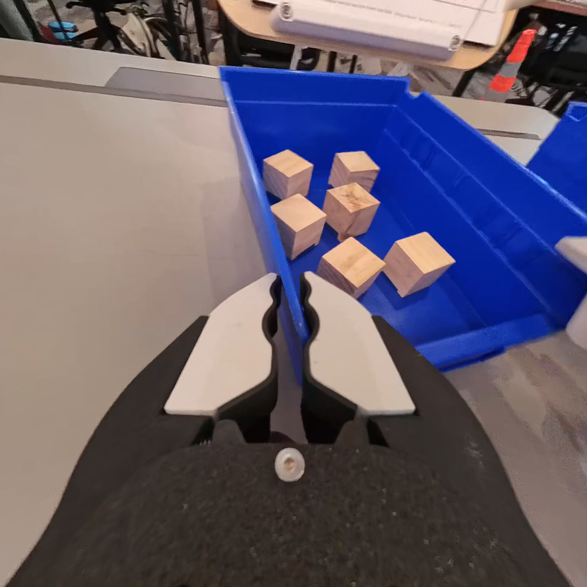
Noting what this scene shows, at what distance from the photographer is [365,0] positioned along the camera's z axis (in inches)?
10.20

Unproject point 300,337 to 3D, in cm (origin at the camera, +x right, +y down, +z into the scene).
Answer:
(0.3, 2.0, 11.1)

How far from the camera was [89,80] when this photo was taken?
1.313 ft

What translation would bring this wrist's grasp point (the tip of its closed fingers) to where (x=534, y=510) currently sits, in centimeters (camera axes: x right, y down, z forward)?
(15.5, 14.8, 1.4)

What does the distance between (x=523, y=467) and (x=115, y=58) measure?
0.79 metres

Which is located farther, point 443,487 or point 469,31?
point 469,31

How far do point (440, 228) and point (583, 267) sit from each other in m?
0.12

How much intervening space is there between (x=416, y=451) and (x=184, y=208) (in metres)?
0.29

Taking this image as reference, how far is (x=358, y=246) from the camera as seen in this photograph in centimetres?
20.9

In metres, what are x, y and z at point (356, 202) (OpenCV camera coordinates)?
(0.062, -0.089, 0.241)

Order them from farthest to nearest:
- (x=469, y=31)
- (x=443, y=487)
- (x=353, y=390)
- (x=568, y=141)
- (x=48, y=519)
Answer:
(x=568, y=141) > (x=469, y=31) > (x=48, y=519) > (x=353, y=390) > (x=443, y=487)

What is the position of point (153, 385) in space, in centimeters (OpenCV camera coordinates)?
(-3.9, 2.6, 6.9)

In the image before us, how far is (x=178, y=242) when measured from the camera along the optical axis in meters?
0.24

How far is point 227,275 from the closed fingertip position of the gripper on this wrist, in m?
0.10

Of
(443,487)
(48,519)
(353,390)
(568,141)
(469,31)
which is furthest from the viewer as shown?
(568,141)

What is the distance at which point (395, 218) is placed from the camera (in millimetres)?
298

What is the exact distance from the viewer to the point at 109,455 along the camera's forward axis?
0.177 feet

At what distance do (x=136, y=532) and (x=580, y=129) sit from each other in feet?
1.64

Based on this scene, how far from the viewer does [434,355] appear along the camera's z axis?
14.4cm

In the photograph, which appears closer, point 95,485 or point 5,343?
point 95,485

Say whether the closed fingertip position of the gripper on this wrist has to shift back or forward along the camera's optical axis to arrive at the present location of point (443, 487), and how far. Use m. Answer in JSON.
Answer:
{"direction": "back", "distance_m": 0.097}

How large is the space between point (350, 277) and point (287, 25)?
27.6cm

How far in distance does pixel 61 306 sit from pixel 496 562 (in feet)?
0.86

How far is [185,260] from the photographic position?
23.1 centimetres

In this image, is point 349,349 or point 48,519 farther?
point 48,519

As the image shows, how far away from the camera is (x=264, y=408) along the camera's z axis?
2.85 inches

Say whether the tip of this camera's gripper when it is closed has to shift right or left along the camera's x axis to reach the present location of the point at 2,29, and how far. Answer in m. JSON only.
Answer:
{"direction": "left", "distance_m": 0.976}
